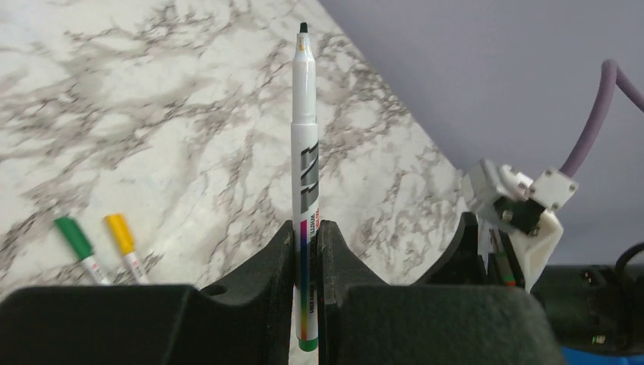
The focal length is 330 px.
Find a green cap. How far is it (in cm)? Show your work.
Location: (65, 223)
Opposite edges: (62, 217), (88, 255)
Span in pixels = sqrt((88 - 62)**2 + (255 - 217)**2) = 46 px
Actual span ~ 4.0 cm
Distance = focal length * actual span / span in pixels = 330 * 4.0 / 46 = 28.7 cm
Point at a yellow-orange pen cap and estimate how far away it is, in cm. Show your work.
Location: (115, 220)
Opposite edges: (112, 214), (131, 252)
Span in pixels = sqrt((131 - 112)**2 + (252 - 214)**2) = 42 px
Actual span ~ 3.9 cm
Distance = focal length * actual span / span in pixels = 330 * 3.9 / 42 = 30.6 cm
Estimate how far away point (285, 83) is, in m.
0.52
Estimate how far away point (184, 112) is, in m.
0.40
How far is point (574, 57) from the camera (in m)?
0.55
